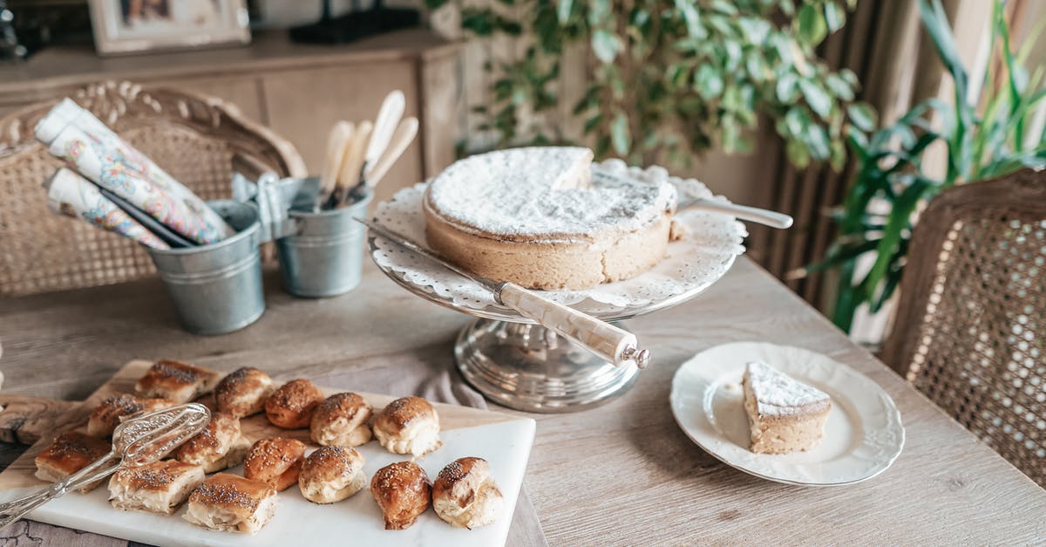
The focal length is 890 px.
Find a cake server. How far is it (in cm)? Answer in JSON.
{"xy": [542, 311], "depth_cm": 67.9}
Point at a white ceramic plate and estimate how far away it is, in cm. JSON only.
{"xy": [844, 430], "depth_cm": 73.6}
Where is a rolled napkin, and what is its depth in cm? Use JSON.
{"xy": [127, 172], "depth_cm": 77.3}
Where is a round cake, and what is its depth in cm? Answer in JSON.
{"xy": [547, 218], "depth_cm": 79.5}
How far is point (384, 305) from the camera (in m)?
0.952
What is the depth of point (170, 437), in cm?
68.1
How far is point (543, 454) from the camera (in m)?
0.732
